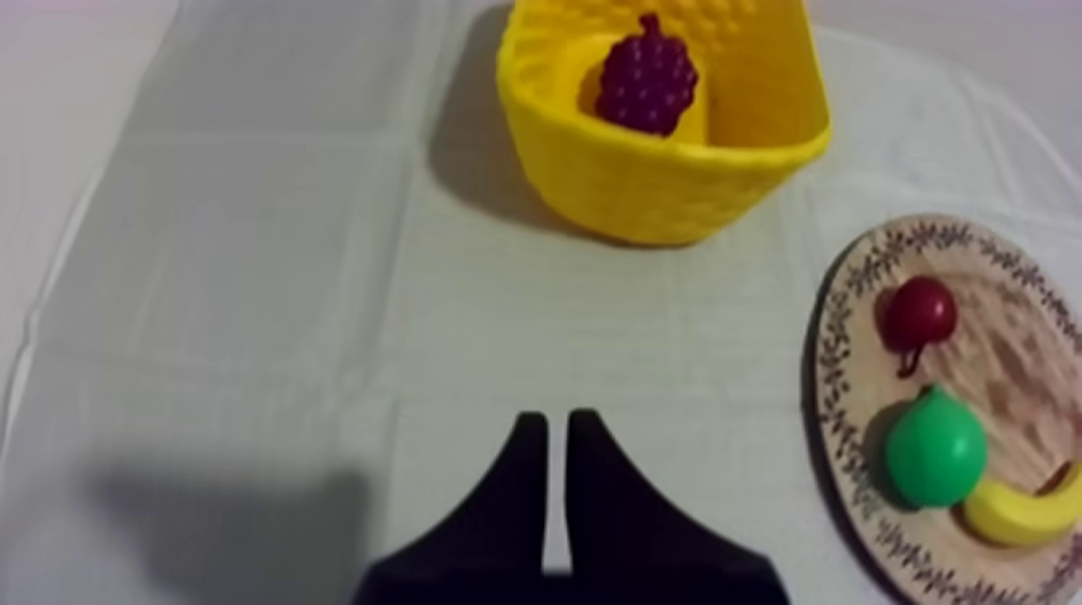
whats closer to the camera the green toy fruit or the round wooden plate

The green toy fruit.

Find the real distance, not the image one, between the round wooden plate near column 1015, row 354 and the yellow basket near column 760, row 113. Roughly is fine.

28 cm.

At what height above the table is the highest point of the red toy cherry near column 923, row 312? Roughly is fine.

5 cm.

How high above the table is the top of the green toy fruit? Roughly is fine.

6 cm.

